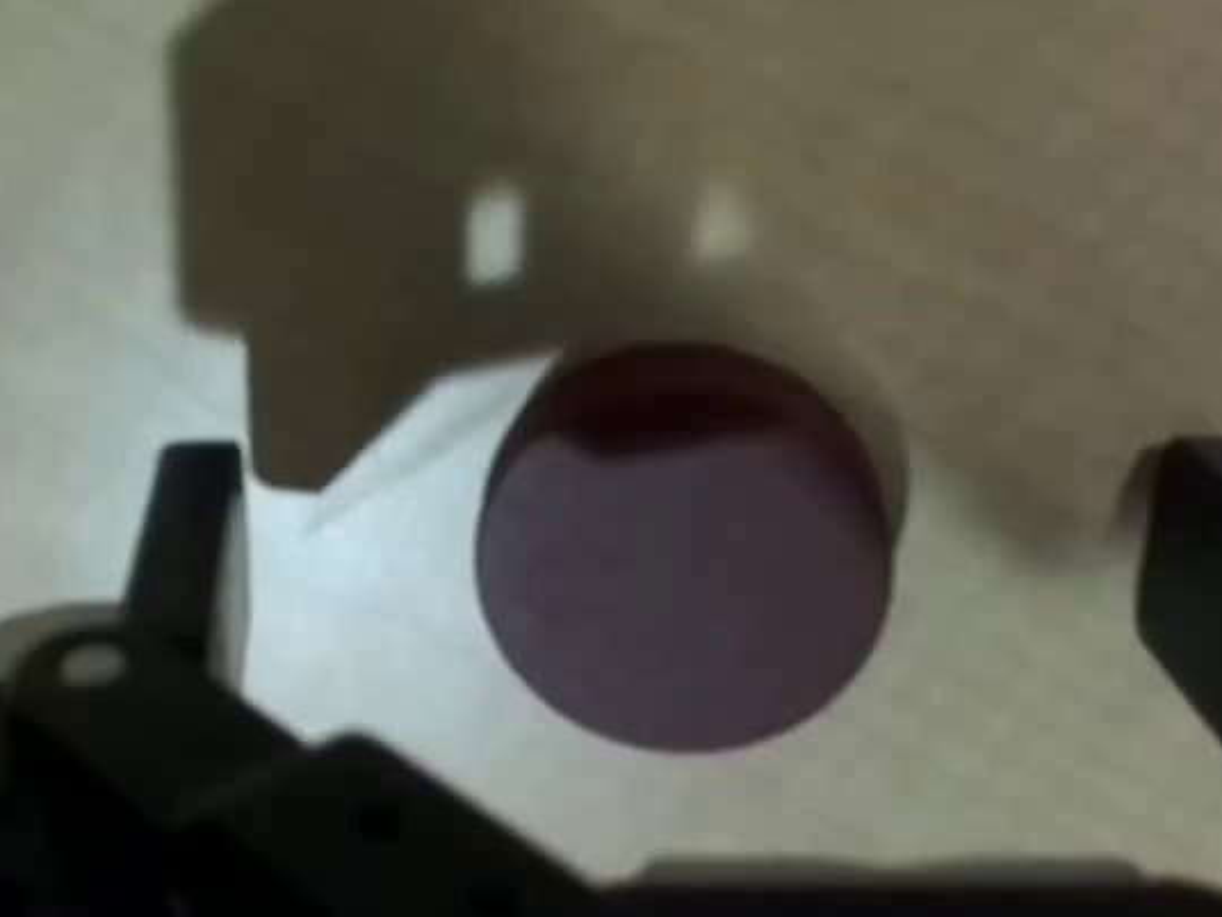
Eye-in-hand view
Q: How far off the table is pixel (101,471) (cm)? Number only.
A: 0.0
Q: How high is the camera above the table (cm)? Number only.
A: 15.9
